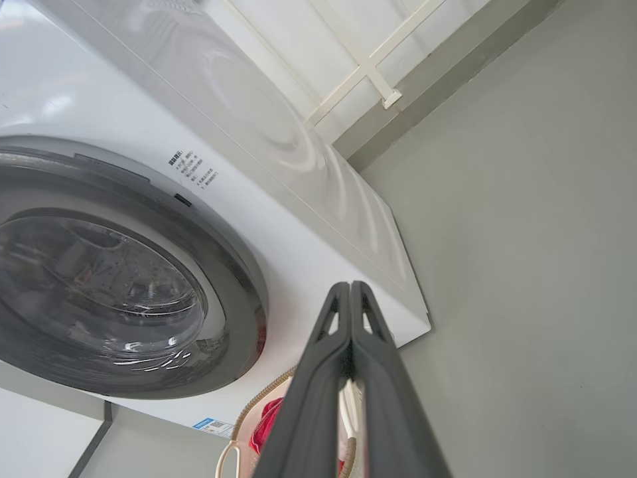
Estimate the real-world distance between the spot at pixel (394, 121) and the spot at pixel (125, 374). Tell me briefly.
Looks like 1.085 m.

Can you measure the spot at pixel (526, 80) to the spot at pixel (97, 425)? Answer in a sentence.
It comes to 2.460 m.

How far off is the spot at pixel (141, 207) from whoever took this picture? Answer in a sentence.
I'd estimate 0.378 m.

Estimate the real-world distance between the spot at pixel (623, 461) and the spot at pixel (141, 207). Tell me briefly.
Around 0.601 m.

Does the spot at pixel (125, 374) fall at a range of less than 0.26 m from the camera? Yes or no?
No

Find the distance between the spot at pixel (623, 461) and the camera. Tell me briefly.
About 0.304 m from the camera.

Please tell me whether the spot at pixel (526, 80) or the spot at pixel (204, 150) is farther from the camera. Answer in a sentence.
It would be the spot at pixel (526, 80).

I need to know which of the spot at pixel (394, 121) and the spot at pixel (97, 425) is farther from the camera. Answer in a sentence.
That would be the spot at pixel (97, 425).

